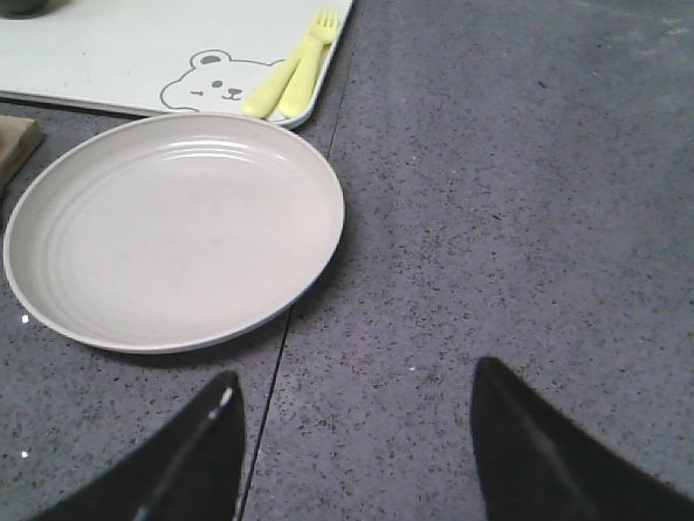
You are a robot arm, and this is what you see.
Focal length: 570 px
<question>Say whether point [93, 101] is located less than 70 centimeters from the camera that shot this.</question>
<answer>Yes.</answer>
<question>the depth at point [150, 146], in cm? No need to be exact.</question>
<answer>About 43 centimeters.</answer>
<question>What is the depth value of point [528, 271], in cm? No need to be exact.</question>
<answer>About 35 centimeters.</answer>
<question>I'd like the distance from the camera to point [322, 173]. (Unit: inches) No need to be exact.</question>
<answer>About 15 inches.</answer>
